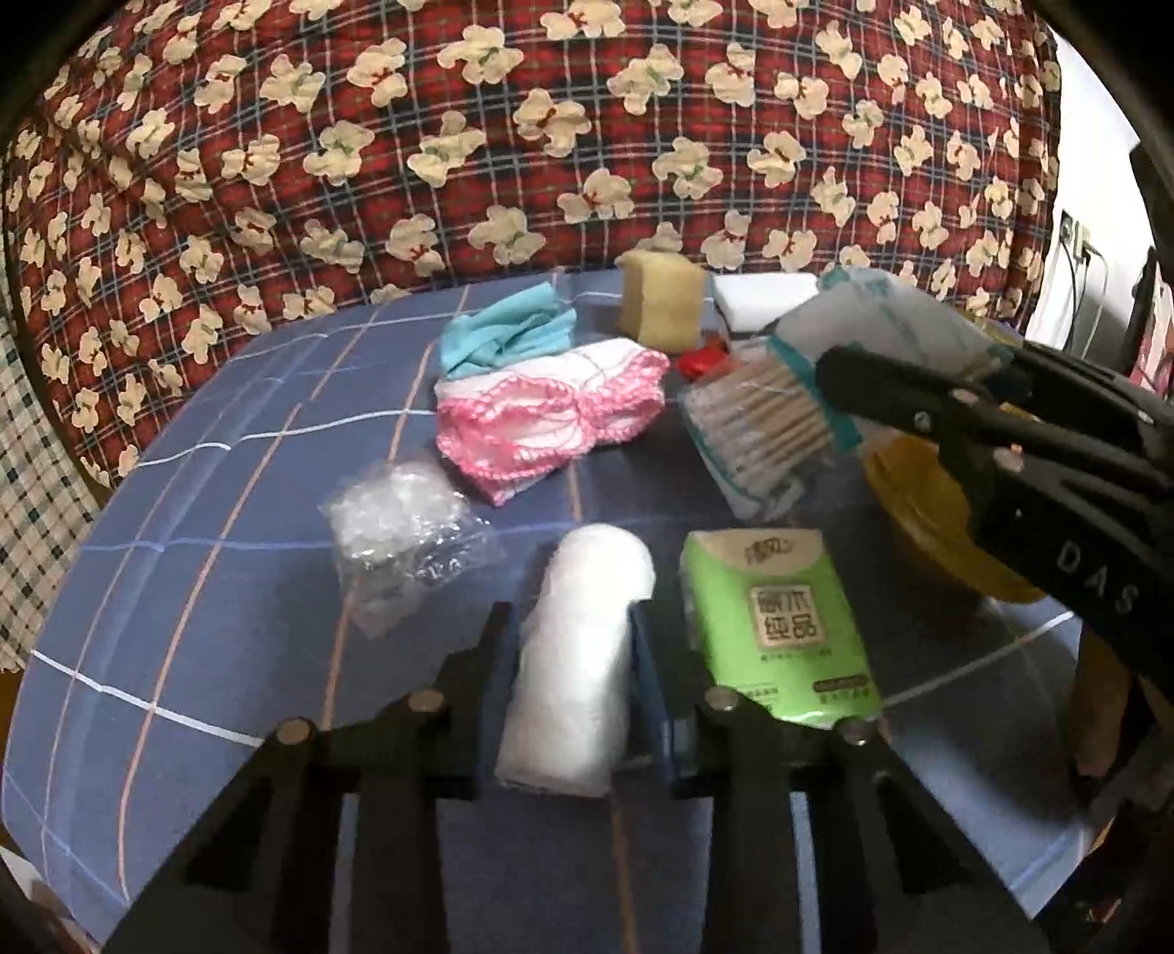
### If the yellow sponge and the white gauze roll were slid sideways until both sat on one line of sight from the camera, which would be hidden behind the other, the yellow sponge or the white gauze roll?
the yellow sponge

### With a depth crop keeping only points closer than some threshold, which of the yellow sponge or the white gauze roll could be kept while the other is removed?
the white gauze roll

